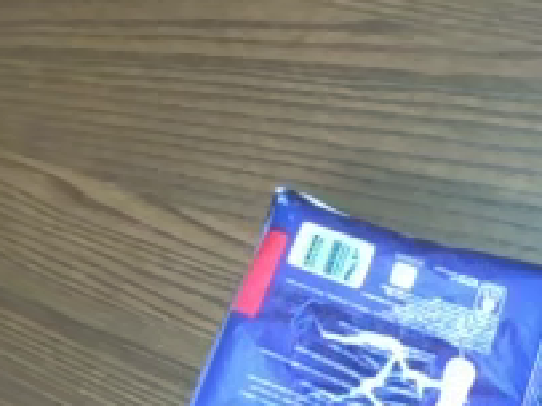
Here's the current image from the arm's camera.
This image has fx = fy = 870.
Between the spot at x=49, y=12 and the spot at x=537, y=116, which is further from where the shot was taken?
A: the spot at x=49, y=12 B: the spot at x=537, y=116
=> A: the spot at x=49, y=12
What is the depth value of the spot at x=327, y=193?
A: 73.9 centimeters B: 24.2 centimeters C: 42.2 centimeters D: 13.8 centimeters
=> C: 42.2 centimeters
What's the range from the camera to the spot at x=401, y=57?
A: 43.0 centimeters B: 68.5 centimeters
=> A: 43.0 centimeters
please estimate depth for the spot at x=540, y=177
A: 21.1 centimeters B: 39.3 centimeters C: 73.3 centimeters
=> B: 39.3 centimeters
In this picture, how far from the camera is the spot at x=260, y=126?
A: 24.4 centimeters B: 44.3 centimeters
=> B: 44.3 centimeters
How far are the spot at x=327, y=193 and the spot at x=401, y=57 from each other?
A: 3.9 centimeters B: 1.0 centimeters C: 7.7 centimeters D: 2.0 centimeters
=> C: 7.7 centimeters
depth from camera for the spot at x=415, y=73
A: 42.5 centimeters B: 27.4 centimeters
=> A: 42.5 centimeters
